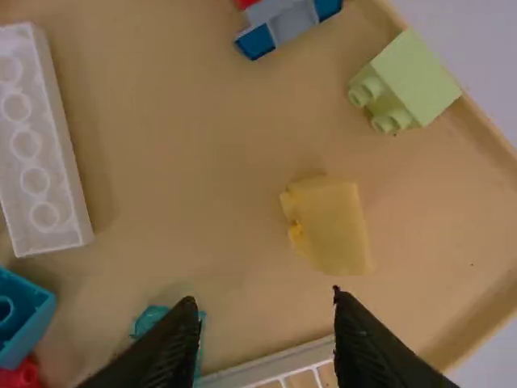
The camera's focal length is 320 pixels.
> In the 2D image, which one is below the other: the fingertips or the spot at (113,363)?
the spot at (113,363)
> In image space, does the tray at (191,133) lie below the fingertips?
no
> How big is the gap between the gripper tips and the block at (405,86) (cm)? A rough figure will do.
9
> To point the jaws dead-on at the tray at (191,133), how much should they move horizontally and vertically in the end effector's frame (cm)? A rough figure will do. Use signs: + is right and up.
[-4, 3]
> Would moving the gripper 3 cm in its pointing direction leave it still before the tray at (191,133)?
yes
